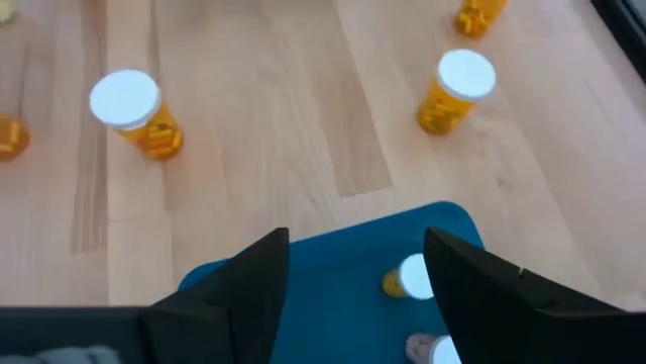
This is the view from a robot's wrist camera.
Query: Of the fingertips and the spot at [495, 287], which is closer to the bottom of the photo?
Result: The spot at [495, 287] is nearer the bottom of the photo than the fingertips.
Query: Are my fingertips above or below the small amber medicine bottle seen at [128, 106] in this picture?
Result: In the picture, the fingertips are below the small amber medicine bottle seen at [128, 106].
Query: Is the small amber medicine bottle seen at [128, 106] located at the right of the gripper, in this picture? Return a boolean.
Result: False
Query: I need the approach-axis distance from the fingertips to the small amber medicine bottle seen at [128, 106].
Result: The forward distance from the fingertips along the gripper's pointing direction to the small amber medicine bottle seen at [128, 106] is 13.0 centimeters.
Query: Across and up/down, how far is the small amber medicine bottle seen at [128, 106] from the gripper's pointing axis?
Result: To center the small amber medicine bottle seen at [128, 106] on the tool axis, the gripper moves 14.4 centimeters to the left and 2.7 centimeters up.
